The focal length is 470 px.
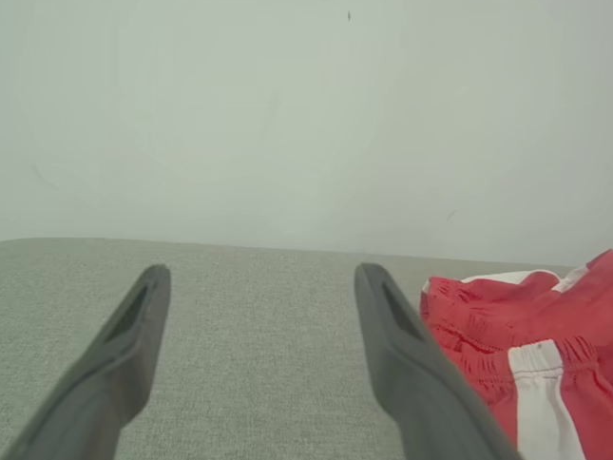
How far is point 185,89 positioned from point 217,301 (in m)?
0.334

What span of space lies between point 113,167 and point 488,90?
1.655 ft

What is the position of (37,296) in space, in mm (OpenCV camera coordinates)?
(-227, 55, 364)

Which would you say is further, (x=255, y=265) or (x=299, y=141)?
(x=299, y=141)

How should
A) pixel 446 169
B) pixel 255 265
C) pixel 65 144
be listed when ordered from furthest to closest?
1. pixel 446 169
2. pixel 65 144
3. pixel 255 265

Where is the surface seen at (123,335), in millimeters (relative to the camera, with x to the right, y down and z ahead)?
(-34, 20, 81)

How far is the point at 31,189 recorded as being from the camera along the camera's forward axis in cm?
61.3

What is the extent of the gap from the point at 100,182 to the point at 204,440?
47.8 cm

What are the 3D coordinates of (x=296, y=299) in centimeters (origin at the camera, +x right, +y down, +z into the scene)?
(-0.9, 5.9, 38.5)

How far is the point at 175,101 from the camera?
0.594 meters

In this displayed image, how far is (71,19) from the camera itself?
1.805ft

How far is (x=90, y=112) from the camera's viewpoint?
0.588 meters

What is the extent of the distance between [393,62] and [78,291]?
46.2 cm

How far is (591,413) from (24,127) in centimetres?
66.5

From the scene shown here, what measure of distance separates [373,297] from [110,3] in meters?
0.591

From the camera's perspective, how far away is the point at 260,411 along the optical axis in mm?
265

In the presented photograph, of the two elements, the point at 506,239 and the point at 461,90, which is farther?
the point at 506,239

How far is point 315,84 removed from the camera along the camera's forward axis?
1.980 ft

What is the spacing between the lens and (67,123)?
58.9cm

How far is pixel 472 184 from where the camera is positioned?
67.0 centimetres

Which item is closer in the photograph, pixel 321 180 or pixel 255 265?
pixel 255 265

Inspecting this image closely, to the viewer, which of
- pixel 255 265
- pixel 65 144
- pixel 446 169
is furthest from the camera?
pixel 446 169

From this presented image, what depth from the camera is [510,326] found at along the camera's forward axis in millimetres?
270
